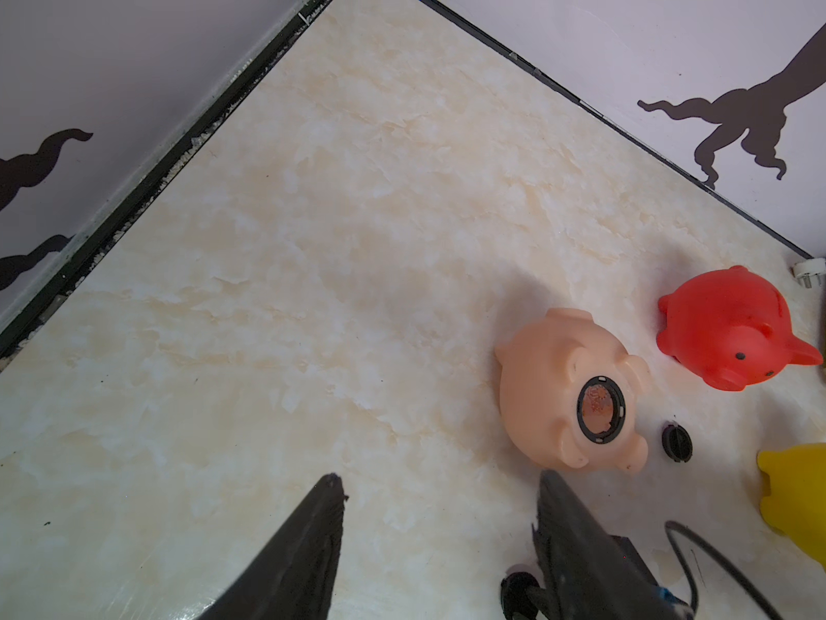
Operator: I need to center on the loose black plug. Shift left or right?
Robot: right
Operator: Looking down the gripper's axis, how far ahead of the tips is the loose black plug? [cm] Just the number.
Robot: 20.1
